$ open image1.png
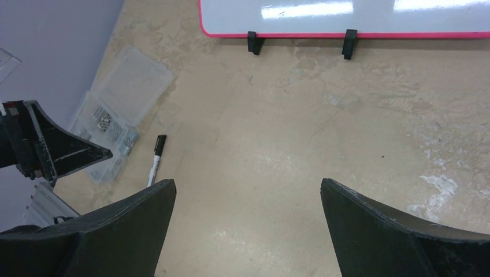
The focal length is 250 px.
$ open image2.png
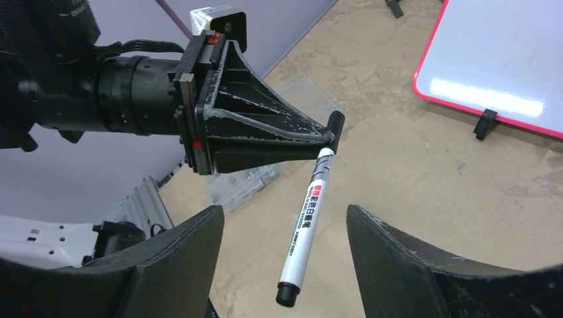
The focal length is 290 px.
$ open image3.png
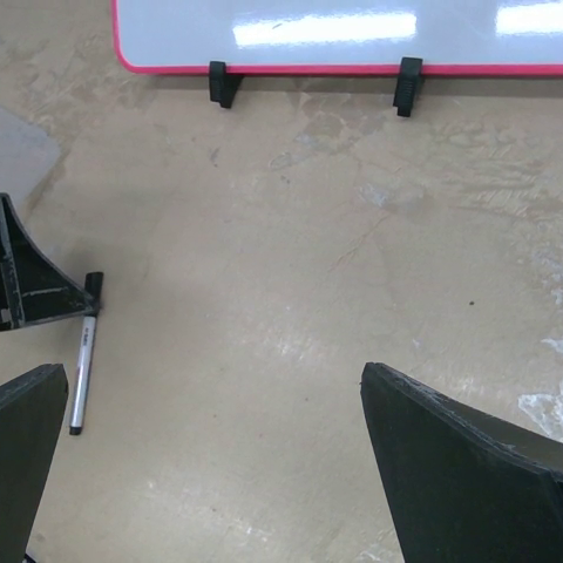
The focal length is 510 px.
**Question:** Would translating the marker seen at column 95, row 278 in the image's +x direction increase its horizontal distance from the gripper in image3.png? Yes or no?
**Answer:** no

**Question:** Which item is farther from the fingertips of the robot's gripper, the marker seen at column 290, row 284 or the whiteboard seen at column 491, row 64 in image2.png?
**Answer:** the whiteboard

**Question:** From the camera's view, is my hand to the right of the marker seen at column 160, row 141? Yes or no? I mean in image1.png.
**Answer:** yes

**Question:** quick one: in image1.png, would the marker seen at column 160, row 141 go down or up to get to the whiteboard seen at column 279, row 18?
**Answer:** up

